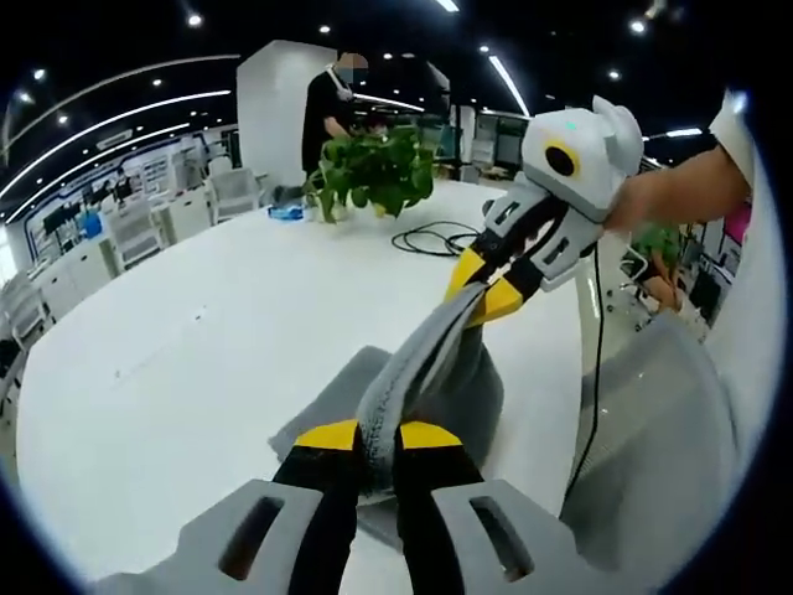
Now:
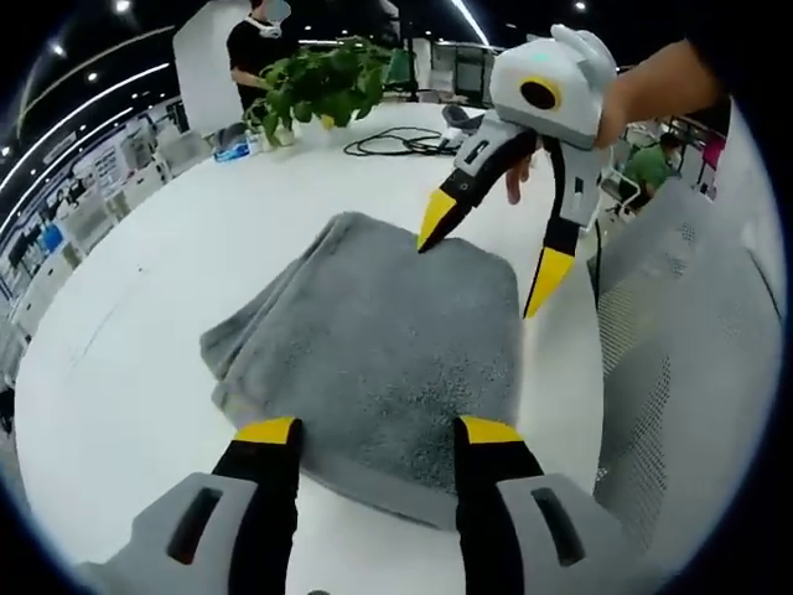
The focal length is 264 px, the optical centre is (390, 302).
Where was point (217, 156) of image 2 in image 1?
[271, 212]
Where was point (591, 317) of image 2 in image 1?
[573, 426]
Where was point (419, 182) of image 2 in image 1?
hidden
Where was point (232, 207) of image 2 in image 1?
[289, 281]
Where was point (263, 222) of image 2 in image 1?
[319, 308]
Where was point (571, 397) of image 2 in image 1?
[542, 485]
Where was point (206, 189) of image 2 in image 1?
[260, 247]
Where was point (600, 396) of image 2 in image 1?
[565, 485]
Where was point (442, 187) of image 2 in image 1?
moved
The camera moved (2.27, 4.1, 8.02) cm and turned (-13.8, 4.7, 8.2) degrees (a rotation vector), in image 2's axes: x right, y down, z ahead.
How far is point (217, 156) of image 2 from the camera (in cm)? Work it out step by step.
In image 1: (271, 212)
Lens distortion: too large to triangulate
Depth by eye ≈ 65.3 cm
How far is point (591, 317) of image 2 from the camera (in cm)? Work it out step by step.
In image 1: (573, 426)
Lens distortion: too large to triangulate
Depth by eye ≈ 19.7 cm
